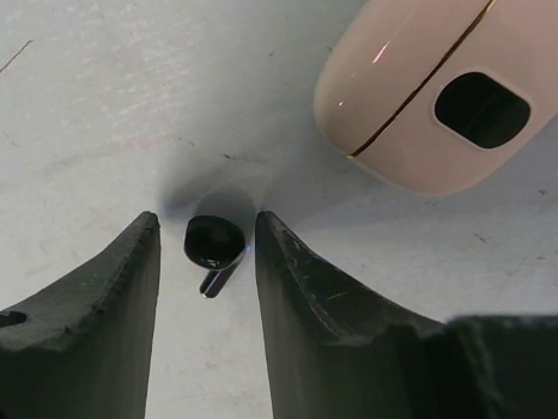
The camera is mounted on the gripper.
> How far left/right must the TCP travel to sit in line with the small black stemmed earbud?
Right by 3 millimetres
